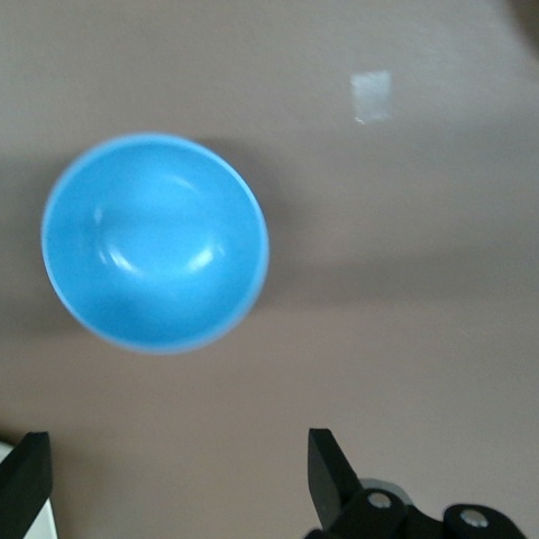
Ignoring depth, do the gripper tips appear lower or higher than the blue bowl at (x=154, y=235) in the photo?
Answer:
lower
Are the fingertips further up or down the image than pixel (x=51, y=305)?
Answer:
down
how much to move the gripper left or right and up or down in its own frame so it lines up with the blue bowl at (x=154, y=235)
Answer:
left by 0.028 meters; up by 0.077 meters
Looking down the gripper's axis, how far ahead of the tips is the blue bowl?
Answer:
0.145 meters
